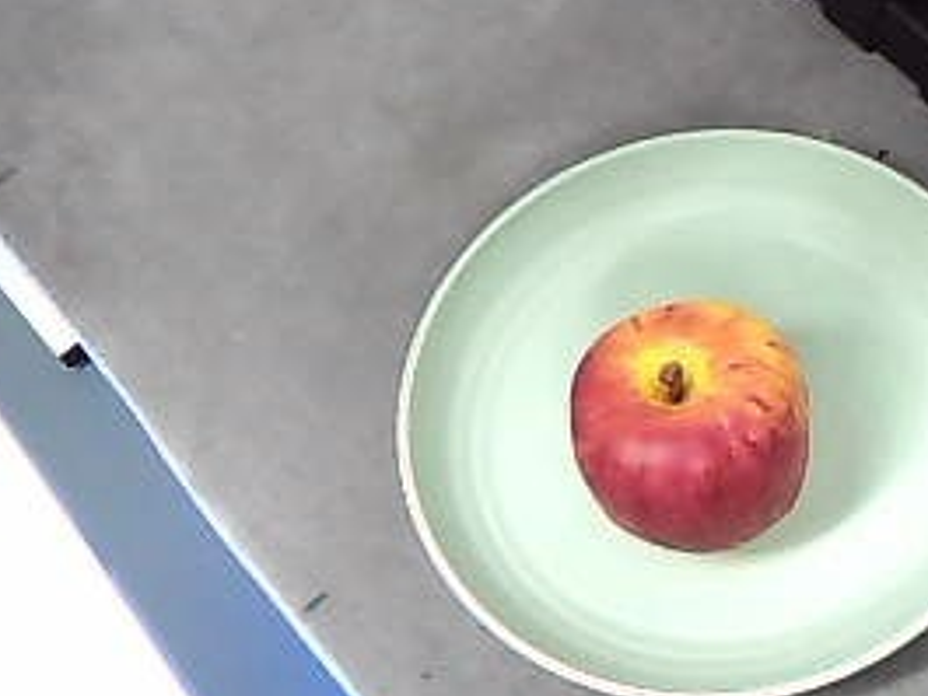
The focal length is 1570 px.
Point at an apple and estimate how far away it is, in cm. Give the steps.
Pixel: (688, 403)
Opposite edges: (689, 302), (689, 550)
Apparent size = 550 - 302 = 248 px
Actual size: about 7.3 cm
Depth = focal length * actual size / apparent size = 1570 * 7.3 / 248 = 46.2 cm
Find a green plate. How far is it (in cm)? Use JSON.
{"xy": [779, 225], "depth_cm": 53.1}
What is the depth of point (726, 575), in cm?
49.1
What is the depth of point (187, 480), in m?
0.540
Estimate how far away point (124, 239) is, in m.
0.583
